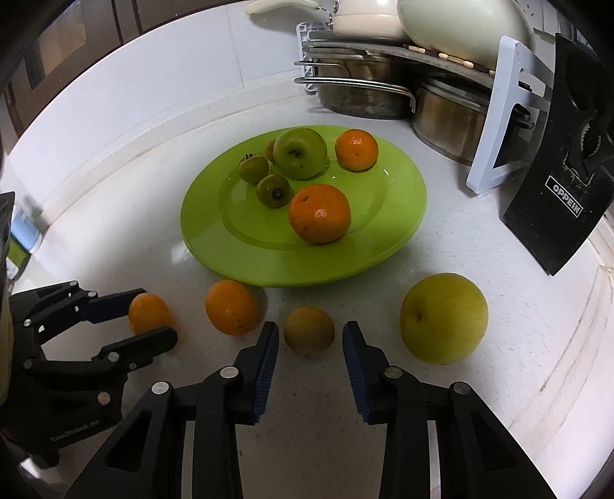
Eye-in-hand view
pixel (179, 267) range from camera - 17.8 cm.
pixel (165, 334) depth (from camera) - 12.4 cm.
estimated depth of pixel (170, 131) - 35.5 cm.
point-to-point distance pixel (170, 131)–pixel (340, 324) - 47.2 cm.
direct distance pixel (179, 267)–pixel (137, 113) - 39.4 cm.
d(pixel (132, 198), pixel (165, 334)) - 25.3 cm.
depth order pixel (340, 324) vs pixel (132, 198) - farther - Pixel (132, 198).
